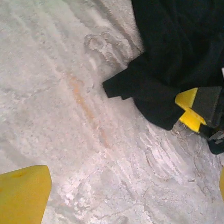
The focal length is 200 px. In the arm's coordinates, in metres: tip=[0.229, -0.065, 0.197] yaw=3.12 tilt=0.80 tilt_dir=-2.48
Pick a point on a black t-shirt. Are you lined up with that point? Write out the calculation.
Black t-shirt: at (181, 44)
Spot straight below the gripper: (37, 132)
Error right in the picture ~ 0.229 m
Error up in the picture ~ 0.140 m
Picture right, in the arm's axes = (cos(yaw), sin(yaw)) = (cos(3.12), sin(3.12)) = (-1.000, 0.022)
Picture up, in the arm's axes = (-sin(yaw), cos(yaw)) = (-0.022, -1.000)
Move = error right * picture right + error up * picture up = 0.229 * (-1.000, 0.022) + 0.140 * (-0.022, -1.000) = (-0.232, -0.135) m
Target = tip + move = (0.229, -0.065) + (-0.232, -0.135) = (-0.003, -0.200) m
Length of the move = sqrt((-0.232)**2 + (-0.135)**2) = 0.268 m
Lined up (within 0.02 m)? 0.268 >= 0.02, so no
